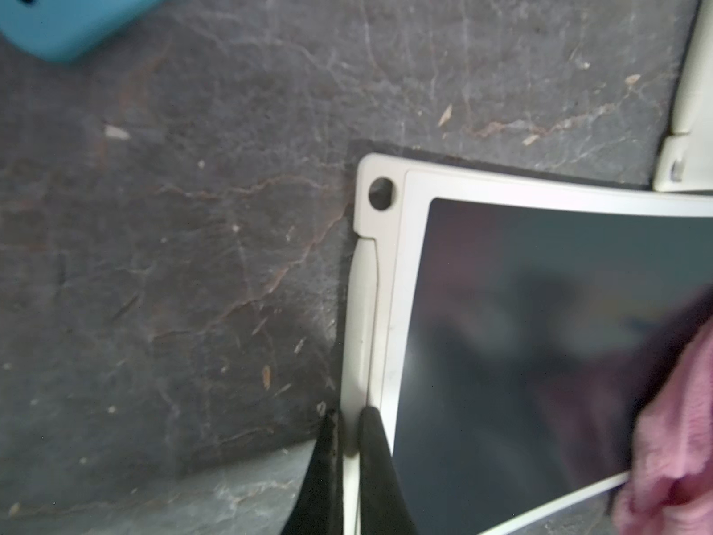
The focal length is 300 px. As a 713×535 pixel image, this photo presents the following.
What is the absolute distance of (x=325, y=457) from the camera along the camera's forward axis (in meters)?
0.074

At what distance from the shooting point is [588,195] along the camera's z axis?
10.4cm

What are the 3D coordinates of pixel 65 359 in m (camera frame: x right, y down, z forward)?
(-0.066, 0.019, 0.066)

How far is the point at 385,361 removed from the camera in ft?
0.309

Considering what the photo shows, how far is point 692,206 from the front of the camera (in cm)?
12.4

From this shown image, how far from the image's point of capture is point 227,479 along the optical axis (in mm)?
88

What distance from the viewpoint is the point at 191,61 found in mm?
59

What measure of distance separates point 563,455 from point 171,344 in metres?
0.172

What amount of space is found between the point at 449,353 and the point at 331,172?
0.221ft

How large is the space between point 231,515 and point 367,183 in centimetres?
10.2

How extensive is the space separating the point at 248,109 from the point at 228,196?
0.73 inches

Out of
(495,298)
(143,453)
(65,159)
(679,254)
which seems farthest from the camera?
(679,254)

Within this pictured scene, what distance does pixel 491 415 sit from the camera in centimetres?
11.7

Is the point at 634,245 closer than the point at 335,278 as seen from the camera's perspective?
No

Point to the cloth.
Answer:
(706, 417)

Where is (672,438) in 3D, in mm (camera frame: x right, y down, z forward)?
(154, 78, 152)

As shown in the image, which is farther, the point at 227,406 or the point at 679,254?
the point at 679,254

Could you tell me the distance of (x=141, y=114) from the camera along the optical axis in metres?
0.059
